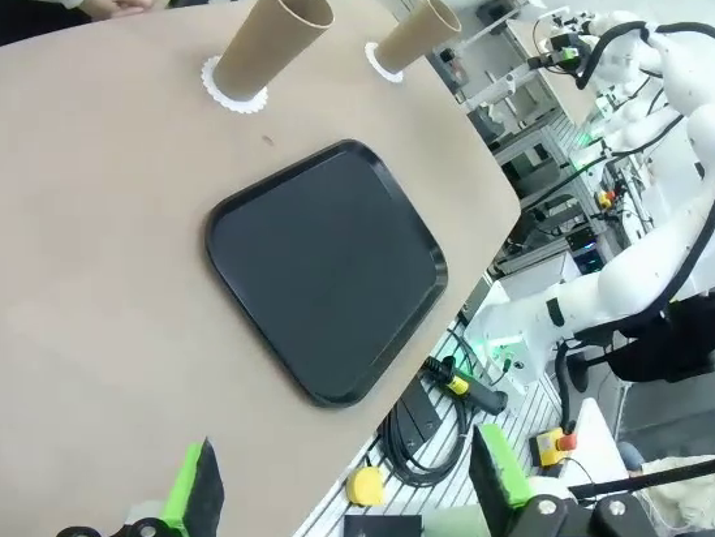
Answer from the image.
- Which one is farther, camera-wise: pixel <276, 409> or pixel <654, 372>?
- Pixel <654, 372>.
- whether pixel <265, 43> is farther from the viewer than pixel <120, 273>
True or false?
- True.
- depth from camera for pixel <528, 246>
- Approximately 111.6 inches.
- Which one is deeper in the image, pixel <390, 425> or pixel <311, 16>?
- Pixel <390, 425>.
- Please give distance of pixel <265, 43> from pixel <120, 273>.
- Approximately 11.3 inches.
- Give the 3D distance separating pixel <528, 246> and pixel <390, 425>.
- Approximately 94.1 inches.
